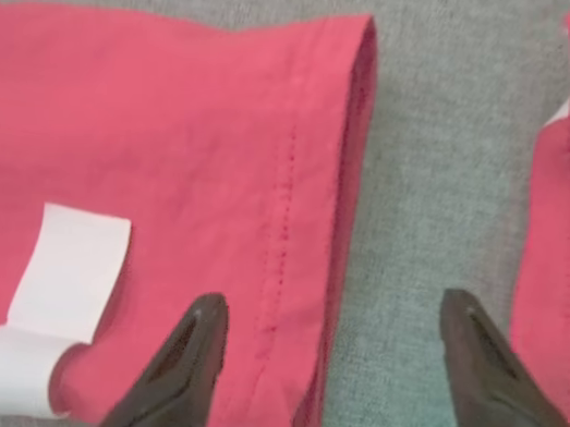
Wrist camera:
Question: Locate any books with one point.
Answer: I can't find the books in this picture.

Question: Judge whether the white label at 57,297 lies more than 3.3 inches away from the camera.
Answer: yes

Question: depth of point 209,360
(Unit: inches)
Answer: 3.6 inches

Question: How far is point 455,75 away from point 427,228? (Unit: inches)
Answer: 1.9 inches

